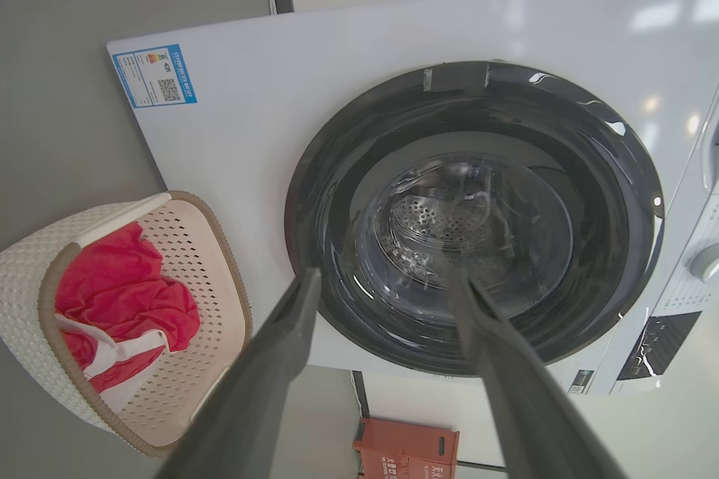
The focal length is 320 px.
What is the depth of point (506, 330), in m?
0.077
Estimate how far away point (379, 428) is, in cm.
142.4
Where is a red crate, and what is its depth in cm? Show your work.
Pixel: (407, 449)
Edge pixels: (354, 448), (457, 448)
Apparent size = 457 - 354 = 103 px
True size ~ 44.5 cm
Distance from the camera = focal length * true size / apparent size = 320 * 44.5 / 103 = 138.3 cm
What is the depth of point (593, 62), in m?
0.307
